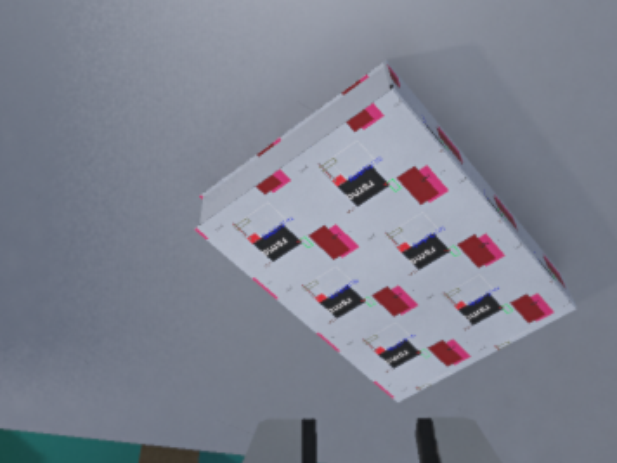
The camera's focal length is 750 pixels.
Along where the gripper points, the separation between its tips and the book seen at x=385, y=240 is 10 inches.
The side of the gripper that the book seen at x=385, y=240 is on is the right.
